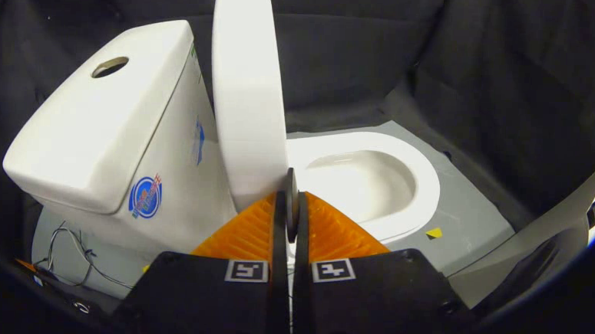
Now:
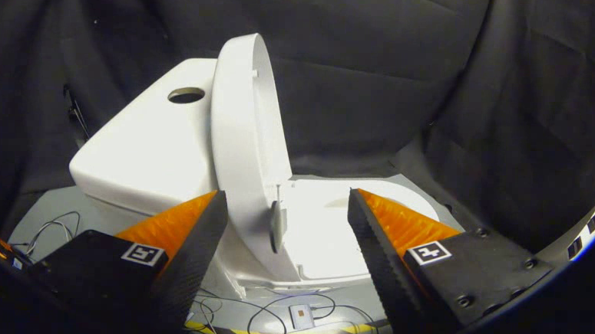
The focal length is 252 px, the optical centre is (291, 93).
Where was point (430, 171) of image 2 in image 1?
[422, 116]
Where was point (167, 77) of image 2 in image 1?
[102, 53]
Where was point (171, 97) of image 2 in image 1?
[97, 73]
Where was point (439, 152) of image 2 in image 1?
[428, 95]
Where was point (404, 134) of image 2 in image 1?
[389, 77]
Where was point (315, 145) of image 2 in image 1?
[296, 100]
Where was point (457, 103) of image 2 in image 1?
[439, 43]
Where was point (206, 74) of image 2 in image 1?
[136, 42]
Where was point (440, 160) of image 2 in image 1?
[430, 103]
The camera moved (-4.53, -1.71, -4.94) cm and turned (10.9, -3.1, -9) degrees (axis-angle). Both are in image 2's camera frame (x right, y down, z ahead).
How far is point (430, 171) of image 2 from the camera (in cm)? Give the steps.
Same point in image 1: (422, 116)
Lens distortion: too large to triangulate
Depth ≈ 116.3 cm
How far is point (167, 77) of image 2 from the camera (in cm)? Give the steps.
Same point in image 1: (102, 53)
Lens distortion: too large to triangulate
Depth ≈ 30.2 cm
